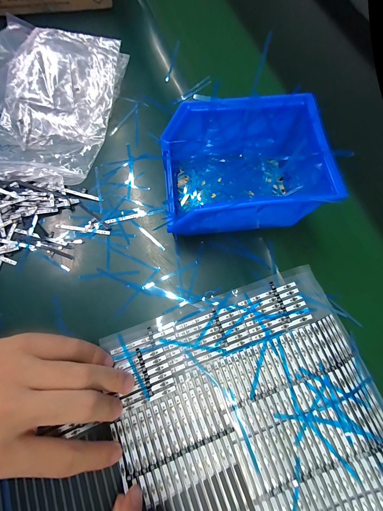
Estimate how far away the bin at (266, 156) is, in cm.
21.2
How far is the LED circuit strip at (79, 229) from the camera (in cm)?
23.3
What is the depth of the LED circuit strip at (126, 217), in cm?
23.8
